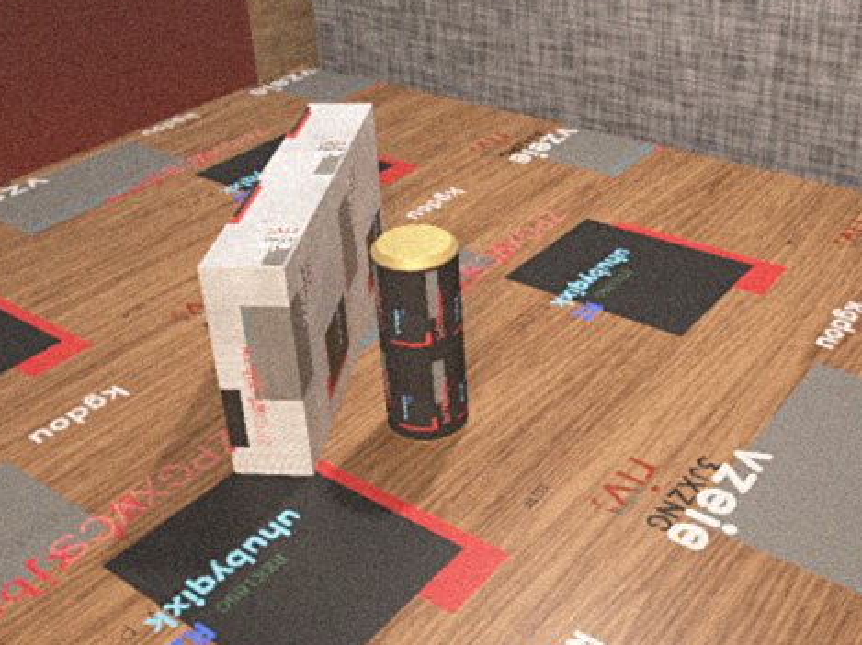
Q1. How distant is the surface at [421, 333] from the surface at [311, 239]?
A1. 8.8 centimeters

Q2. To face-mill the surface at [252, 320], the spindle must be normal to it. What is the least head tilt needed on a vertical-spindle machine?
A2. 90°

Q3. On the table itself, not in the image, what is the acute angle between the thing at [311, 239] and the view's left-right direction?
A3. 82°

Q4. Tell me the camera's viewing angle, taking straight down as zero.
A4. 58°

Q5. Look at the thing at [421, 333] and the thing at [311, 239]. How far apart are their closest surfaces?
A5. 3.7 centimeters

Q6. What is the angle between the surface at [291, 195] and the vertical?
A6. 90°

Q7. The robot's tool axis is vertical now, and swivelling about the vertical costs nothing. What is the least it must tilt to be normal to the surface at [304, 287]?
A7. 90°

